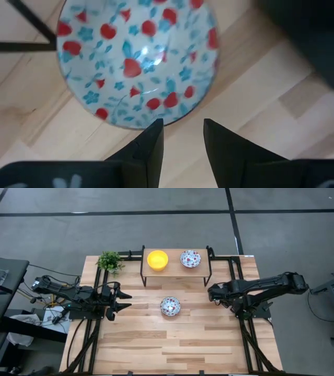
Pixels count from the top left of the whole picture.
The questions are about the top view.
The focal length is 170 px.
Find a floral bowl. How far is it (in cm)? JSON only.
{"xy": [136, 59], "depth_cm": 16.6}
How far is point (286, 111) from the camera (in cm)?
17.6
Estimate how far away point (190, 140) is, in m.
0.197
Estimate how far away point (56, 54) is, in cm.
19.0
